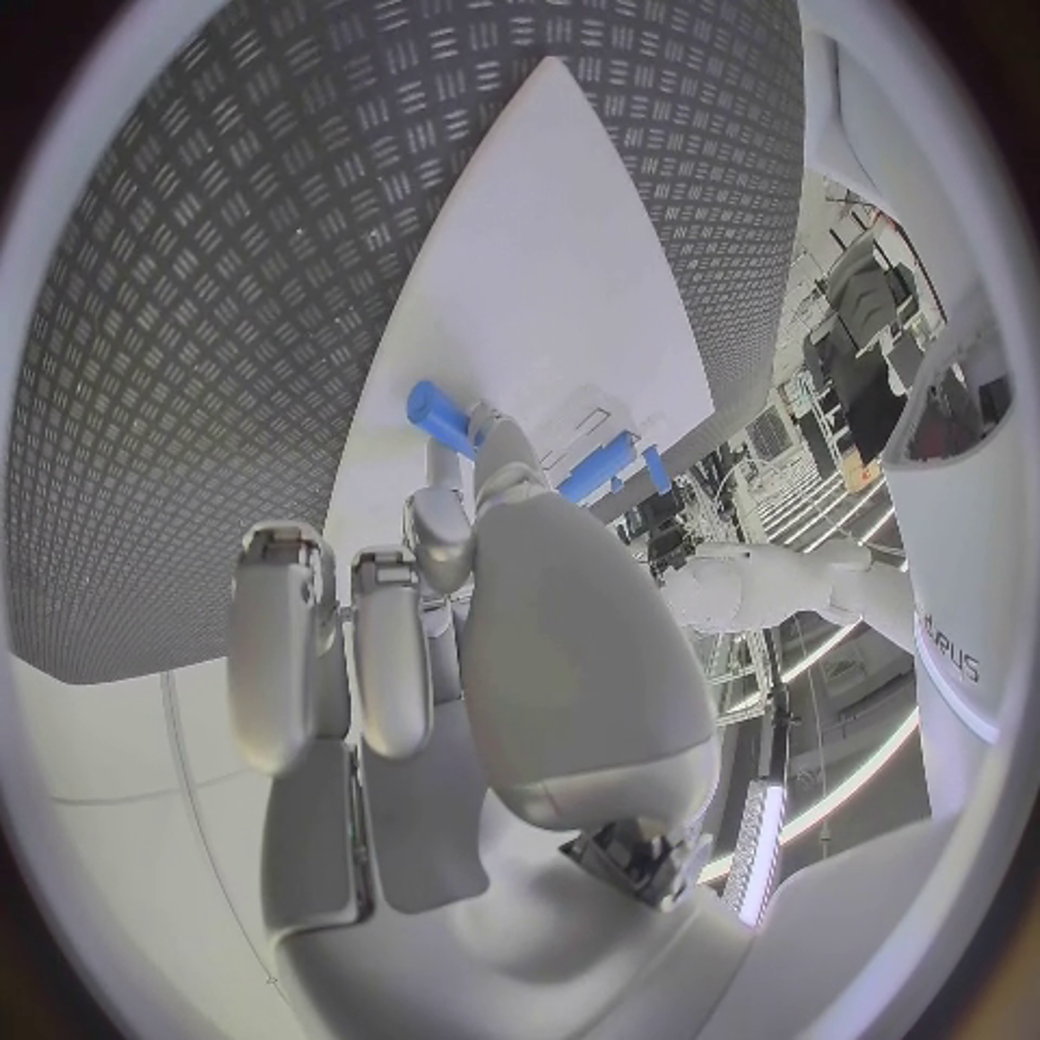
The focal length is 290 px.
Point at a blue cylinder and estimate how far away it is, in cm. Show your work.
Location: (432, 410)
Endpoints: (431, 436), (457, 407)
Apparent span = sqrt((457 - 431)^2 + (436 - 407)^2) = 39 px
True span: about 1.4 cm
Depth = focal length * true span / apparent span = 290 * 1.4 / 39 = 10.4 cm
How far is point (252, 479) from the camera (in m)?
0.099
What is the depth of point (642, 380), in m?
0.174
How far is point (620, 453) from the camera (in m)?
0.186
